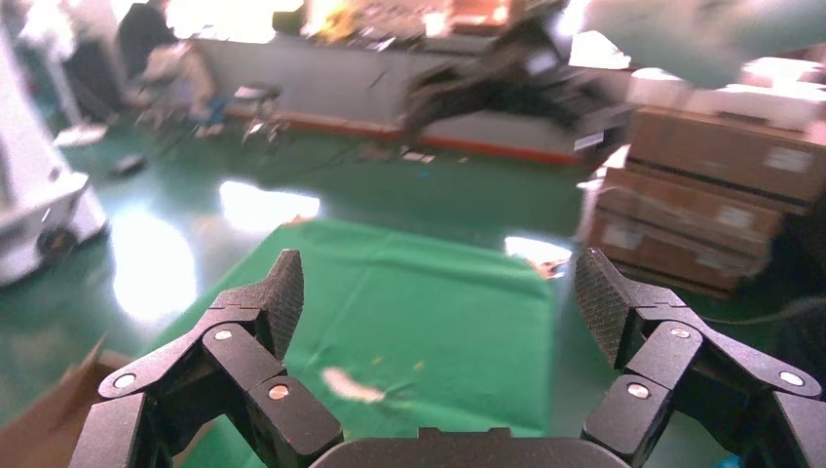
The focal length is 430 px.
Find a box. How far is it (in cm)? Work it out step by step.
Location: (755, 160)
Endpoints: (723, 186), (735, 122)
Size in the image = √((735 - 723)² + (186 - 122)²) = 65 px
Physical size ≈ 21.8 cm
Distance = focal length × physical size / size in the image = 430 × 21.8 / 65 = 144.2 cm
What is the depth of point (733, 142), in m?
1.403
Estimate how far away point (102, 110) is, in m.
3.223
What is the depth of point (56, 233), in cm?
173.8
